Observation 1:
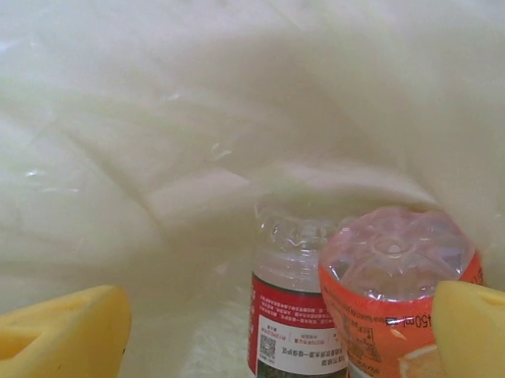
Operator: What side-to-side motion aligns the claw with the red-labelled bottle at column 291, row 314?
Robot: 0.8 centimeters right to line up with the red-labelled bottle at column 291, row 314.
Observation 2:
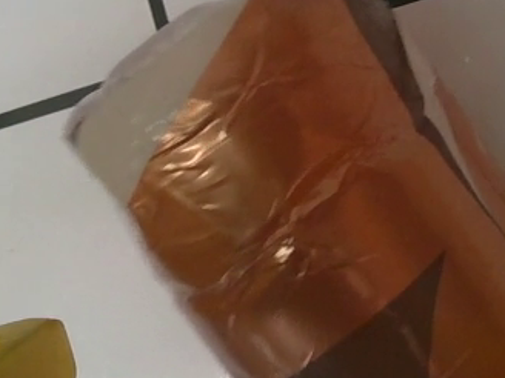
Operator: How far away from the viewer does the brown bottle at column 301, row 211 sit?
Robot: 7.3 centimeters or so.
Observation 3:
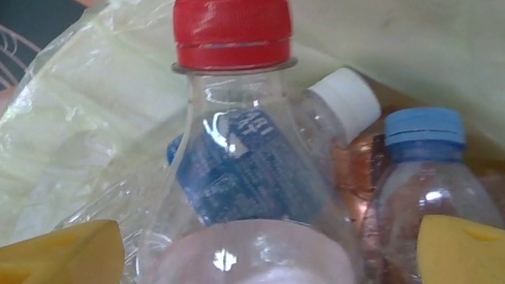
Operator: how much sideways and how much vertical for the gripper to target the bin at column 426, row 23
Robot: 5.0 centimeters right and 3.4 centimeters up.
